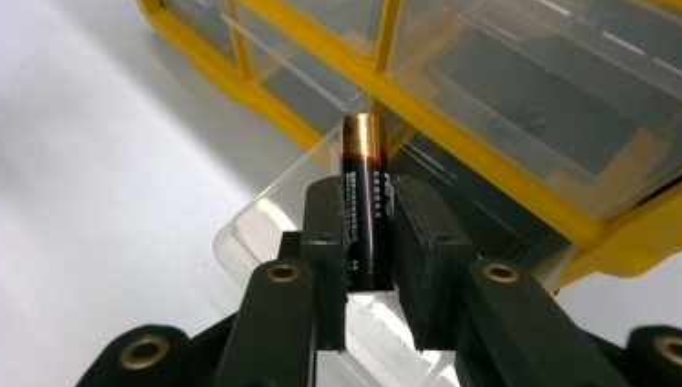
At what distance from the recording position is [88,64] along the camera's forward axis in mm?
346

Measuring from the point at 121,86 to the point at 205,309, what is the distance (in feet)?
0.699

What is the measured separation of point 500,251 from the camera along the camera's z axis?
0.254 meters

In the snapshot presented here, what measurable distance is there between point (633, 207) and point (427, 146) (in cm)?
15.0

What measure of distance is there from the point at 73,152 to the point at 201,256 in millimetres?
141

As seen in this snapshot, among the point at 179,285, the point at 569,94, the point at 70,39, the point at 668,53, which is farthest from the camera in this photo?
the point at 70,39

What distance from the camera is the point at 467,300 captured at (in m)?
0.066

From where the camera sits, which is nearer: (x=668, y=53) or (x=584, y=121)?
(x=668, y=53)

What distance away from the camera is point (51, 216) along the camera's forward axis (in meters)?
0.278

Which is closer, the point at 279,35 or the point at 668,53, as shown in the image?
the point at 668,53

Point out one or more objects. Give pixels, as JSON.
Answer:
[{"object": "clear drawer", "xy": [252, 218]}]

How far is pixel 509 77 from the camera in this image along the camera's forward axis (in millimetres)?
144

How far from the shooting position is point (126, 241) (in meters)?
0.272

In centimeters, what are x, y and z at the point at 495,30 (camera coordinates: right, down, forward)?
(5.3, -5.6, 13.5)

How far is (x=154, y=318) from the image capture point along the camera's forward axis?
9.79 inches

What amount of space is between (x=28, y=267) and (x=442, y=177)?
28.6cm

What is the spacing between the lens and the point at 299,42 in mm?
213

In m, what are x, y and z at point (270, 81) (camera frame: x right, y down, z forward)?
(-0.052, -0.084, 0.293)
